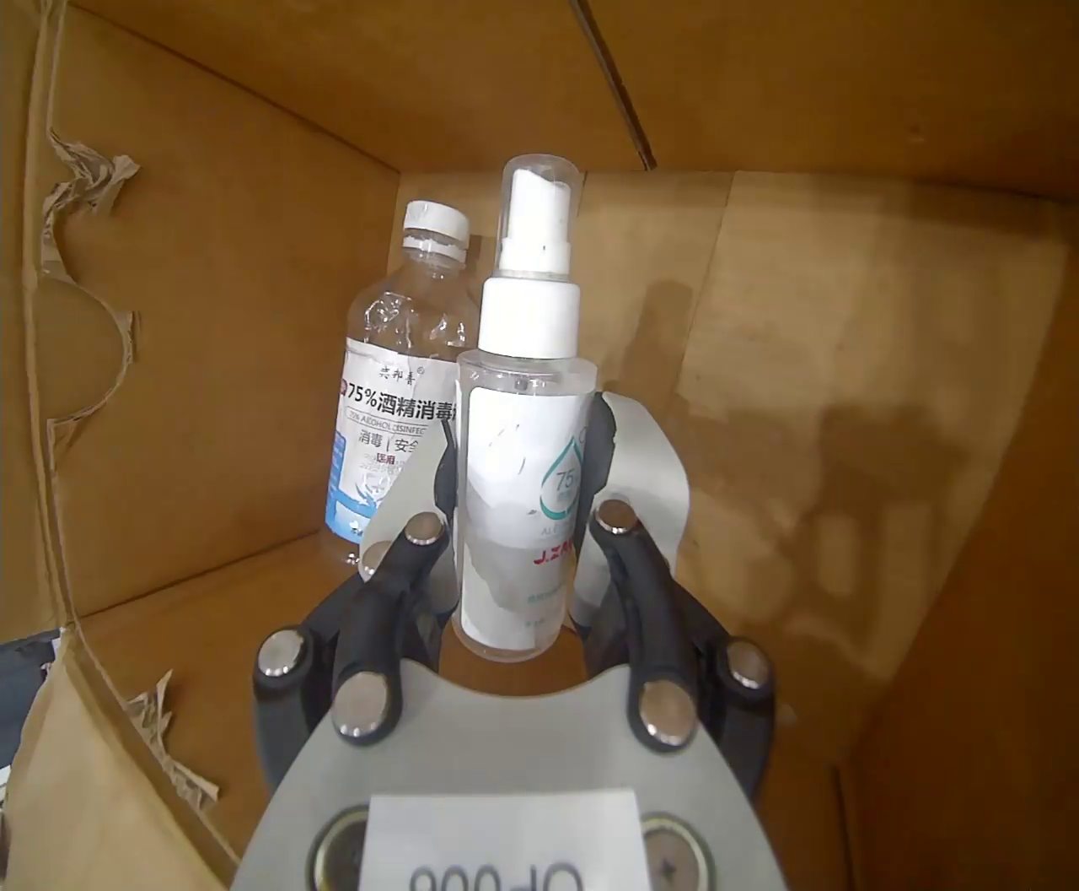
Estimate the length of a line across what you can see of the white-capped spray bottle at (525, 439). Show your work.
Actual size ≈ 13.5 cm
Opposite edges: (521, 660), (531, 155)
Apparent size = √((531 - 521)² + (660 - 155)²) = 505 px
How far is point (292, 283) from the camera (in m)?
0.198
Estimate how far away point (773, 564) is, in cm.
15.8
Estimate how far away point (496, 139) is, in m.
0.165
